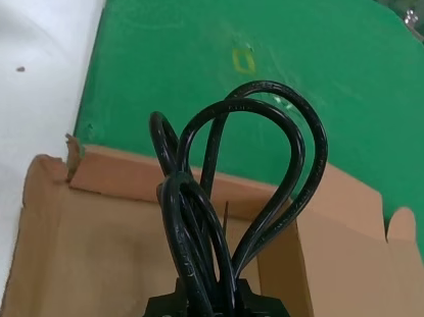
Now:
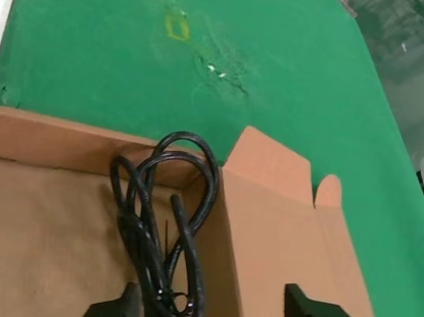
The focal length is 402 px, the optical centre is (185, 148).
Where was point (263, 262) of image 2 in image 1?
[337, 298]
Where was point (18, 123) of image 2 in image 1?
[107, 160]
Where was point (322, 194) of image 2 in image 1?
[394, 227]
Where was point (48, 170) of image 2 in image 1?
[129, 202]
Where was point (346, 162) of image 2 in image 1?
[419, 193]
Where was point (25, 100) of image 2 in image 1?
[107, 135]
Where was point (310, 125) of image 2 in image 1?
[378, 155]
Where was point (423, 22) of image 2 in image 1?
out of view
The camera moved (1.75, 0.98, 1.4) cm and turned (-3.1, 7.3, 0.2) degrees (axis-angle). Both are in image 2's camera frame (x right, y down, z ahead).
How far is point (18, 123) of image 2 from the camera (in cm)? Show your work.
In image 1: (107, 160)
Lens distortion: small
With the camera's turn undone = (107, 160) rotated by (3.1, -7.3, -0.2) degrees = (52, 139)
Disparity in x = 52 - 18 = 34 px
Pixels from centre = 52 - 185 = -133 px
Depth = (focal length * move right - pixels from centre * move ahead) / disparity = (402 * 1.75 - (-133) * 1.4) / 34 = (703.5 - (-186.2)) / 34 = 889.7 / 34 = 26.2 cm
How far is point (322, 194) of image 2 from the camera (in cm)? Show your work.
In image 1: (394, 227)
Lens distortion: small
With the camera's turn undone = (394, 227) rotated by (3.1, -7.3, -0.2) degrees = (331, 200)
Disparity in x = 331 - 322 = 9 px, too small to triangulate
Depth by eye ~ 46.0 cm
